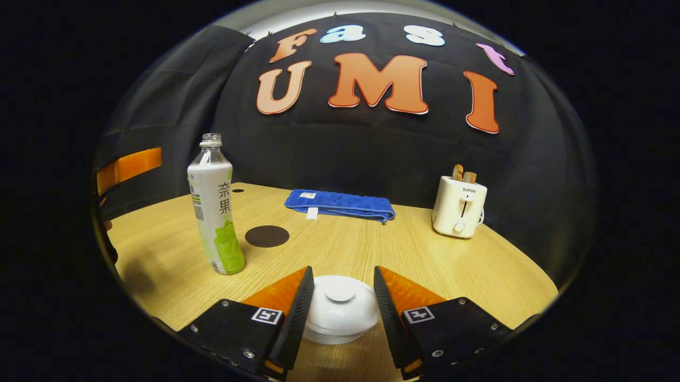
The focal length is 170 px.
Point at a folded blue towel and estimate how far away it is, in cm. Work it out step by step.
Location: (340, 205)
Edges: (287, 197), (394, 212)
Apparent size = √((394 - 287)² + (212 - 197)²) = 108 px
Physical size ≈ 36.3 cm
Distance from the camera = focal length × physical size / apparent size = 170 × 36.3 / 108 = 57.1 cm
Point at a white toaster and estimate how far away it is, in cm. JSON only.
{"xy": [459, 207], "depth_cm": 35.8}
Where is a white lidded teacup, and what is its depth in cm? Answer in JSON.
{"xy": [340, 319], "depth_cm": 9.4}
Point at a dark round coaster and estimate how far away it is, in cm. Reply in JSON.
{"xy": [266, 236], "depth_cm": 32.9}
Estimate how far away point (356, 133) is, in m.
0.615
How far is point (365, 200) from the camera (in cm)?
58.5
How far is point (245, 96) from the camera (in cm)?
68.0
